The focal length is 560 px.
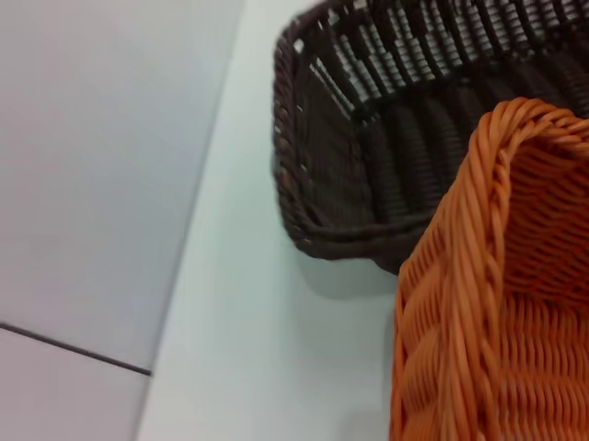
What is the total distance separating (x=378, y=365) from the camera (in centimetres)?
36.6

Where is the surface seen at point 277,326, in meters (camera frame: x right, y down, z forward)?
(-0.008, 0.078, 0.418)

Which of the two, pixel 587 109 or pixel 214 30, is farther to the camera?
pixel 214 30

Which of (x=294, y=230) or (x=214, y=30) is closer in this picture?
(x=294, y=230)

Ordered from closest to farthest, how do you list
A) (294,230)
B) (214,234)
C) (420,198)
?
(294,230), (420,198), (214,234)

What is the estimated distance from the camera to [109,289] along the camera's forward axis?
0.417 m

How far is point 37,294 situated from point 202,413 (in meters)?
0.149

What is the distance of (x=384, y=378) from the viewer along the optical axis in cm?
36.1

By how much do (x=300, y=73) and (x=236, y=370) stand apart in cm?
22.1

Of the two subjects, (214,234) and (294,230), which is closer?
(294,230)

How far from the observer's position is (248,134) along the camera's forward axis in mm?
522

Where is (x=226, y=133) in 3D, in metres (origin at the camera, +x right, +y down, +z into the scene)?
(-0.059, -0.086, 0.538)

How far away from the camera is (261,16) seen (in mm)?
586

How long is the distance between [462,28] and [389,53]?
54 mm

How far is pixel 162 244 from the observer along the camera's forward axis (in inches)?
18.49

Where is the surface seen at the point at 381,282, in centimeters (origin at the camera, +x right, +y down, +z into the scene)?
(6.5, 4.2, 39.0)

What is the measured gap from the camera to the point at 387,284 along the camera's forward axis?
1.268 feet

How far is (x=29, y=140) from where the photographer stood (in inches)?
14.55

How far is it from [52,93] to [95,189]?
7.2 centimetres

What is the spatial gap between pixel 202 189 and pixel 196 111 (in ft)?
0.239

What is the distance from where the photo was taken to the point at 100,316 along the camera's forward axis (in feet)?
1.342

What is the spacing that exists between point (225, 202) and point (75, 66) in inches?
6.47

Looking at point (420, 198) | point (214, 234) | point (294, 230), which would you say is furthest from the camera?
point (214, 234)
